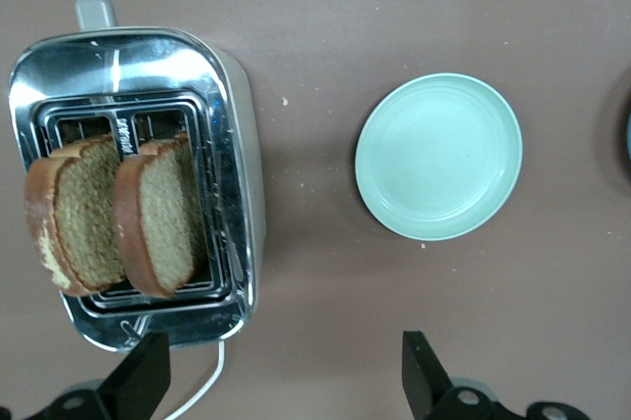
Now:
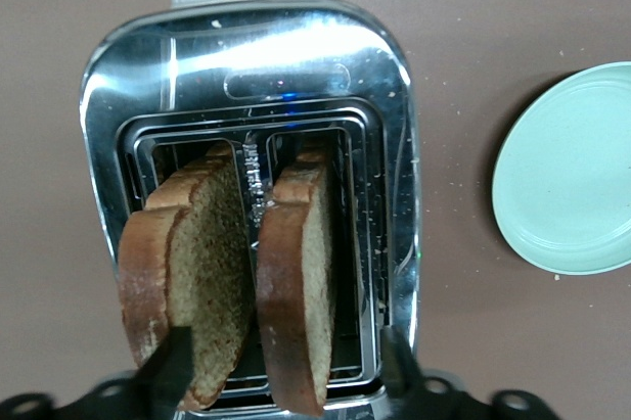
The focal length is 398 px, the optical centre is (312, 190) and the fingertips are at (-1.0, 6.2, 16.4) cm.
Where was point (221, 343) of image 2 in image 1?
[107, 257]
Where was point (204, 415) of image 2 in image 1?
[101, 315]
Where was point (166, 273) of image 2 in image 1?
[54, 191]
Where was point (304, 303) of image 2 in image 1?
[142, 212]
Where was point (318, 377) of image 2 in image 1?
[163, 269]
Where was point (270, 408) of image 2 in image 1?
[149, 310]
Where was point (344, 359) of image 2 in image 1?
[200, 276]
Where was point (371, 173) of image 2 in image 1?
[205, 139]
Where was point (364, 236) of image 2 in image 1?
[202, 182]
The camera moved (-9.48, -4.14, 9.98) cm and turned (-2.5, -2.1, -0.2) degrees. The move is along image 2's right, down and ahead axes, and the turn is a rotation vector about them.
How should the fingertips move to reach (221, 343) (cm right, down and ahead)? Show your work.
In image 1: (107, 257)
Lens distortion: small
With the camera's turn undone = (107, 257) rotated by (2.5, 2.1, 0.2) degrees = (126, 238)
Disparity in y = 238 − 343 = -105 px
Pixels from centre = 238 − 190 = 48 px
Depth = (focal length × move down − pixels from centre × move ahead) ÷ disparity = (398 × (-4.14) − 48 × 9.98) ÷ (-105) = (-1647.72 − 479.04) ÷ (-105) = -2126.76 ÷ (-105) = 20.3 cm
Right of the camera = (x − centre x) × depth ÷ focal length = (221 − 312) × 20.3 ÷ 398 = -4.6 cm
Down from the camera = (y − centre y) × depth ÷ focal length = (343 − 190) × 20.3 ÷ 398 = 7.8 cm
From the fingertips = (right, down, depth) − fingertips = (-4.6, 7.8, 20.3) − (-1.0, 6.2, 16.4) = (-3.6, 1.6, 3.9) cm
Would the fingertips close on that exact spot? no
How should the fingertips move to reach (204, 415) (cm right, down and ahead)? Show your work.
In image 1: (101, 315)
Lens distortion: small
With the camera's turn undone = (101, 315) rotated by (2.5, 2.1, 0.2) degrees = (121, 293)
Disparity in y = 293 − 415 = -122 px
Pixels from centre = 293 − 190 = 103 px
Depth = (focal length × move down − pixels from centre × move ahead) ÷ disparity = (398 × (-4.14) − 103 × 9.98) ÷ (-122) = (-1647.72 − 1027.94) ÷ (-122) = -2675.66 ÷ (-122) = 21.9 cm
Right of the camera ≈ -6.1 cm
Down from the camera ≈ 12.5 cm
From the fingertips = (right, down, depth) − fingertips = (-6.1, 12.5, 21.9) − (-1.0, 6.2, 16.4) = (-5.1, 6.3, 5.5) cm
Would the fingertips close on that exact spot? no
